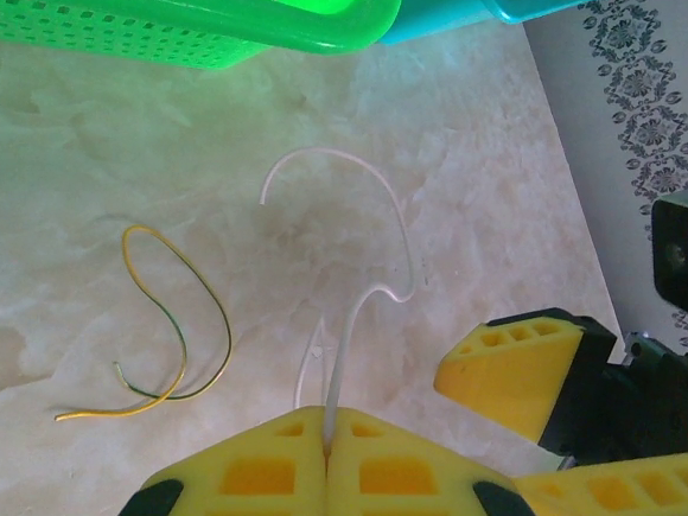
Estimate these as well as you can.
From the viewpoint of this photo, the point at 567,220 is 54 cm away.
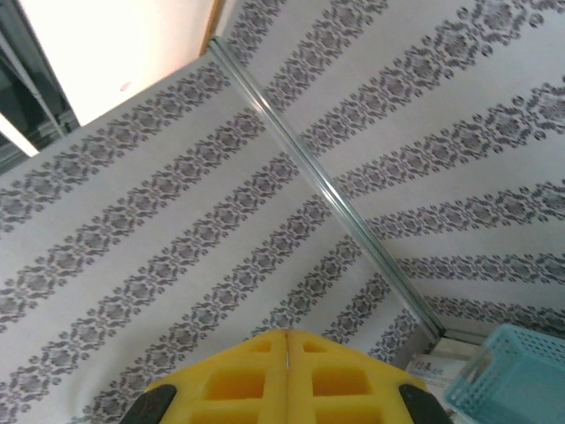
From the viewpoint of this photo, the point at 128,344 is 69 cm away.
